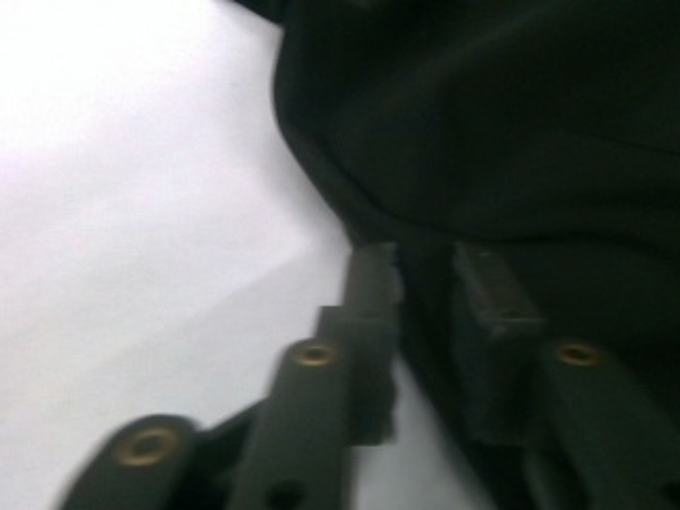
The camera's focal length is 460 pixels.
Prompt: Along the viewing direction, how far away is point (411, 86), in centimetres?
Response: 11 cm

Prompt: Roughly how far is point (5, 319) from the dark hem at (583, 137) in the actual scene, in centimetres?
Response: 15 cm

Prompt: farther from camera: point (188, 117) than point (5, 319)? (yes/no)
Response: yes

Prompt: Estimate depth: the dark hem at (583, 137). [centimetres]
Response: 12 cm

